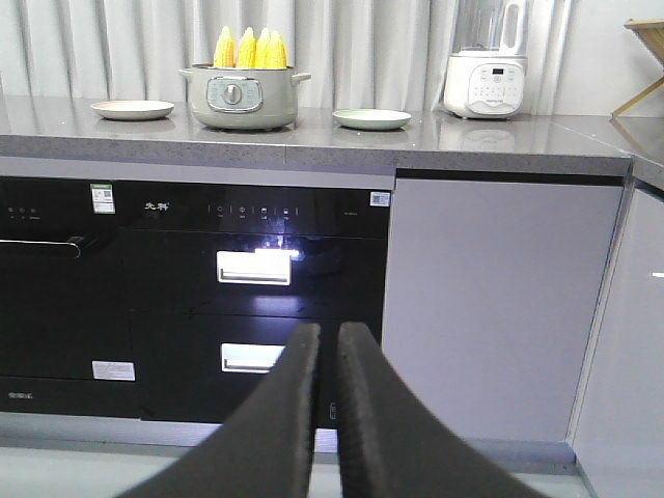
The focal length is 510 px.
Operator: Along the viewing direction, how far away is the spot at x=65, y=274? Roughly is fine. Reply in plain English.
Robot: Along the camera's viewing axis, the spot at x=65, y=274 is 1168 millimetres out.
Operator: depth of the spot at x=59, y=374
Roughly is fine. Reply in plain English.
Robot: The spot at x=59, y=374 sits 1272 millimetres from the camera.
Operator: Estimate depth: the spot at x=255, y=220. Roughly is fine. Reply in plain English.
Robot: The spot at x=255, y=220 appears at a camera distance of 1106 millimetres.
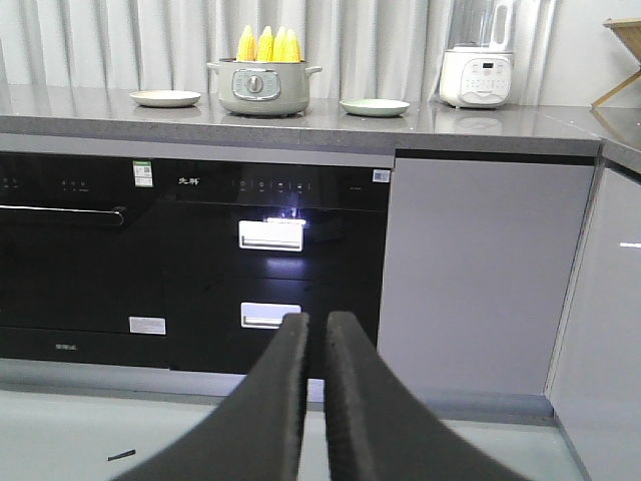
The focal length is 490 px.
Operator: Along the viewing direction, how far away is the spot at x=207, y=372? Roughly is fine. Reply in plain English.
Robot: Along the camera's viewing axis, the spot at x=207, y=372 is 1447 millimetres out.
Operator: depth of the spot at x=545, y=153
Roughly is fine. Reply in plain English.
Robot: The spot at x=545, y=153 sits 1173 millimetres from the camera.
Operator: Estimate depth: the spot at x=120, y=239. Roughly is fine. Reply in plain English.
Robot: The spot at x=120, y=239 appears at a camera distance of 1303 millimetres.
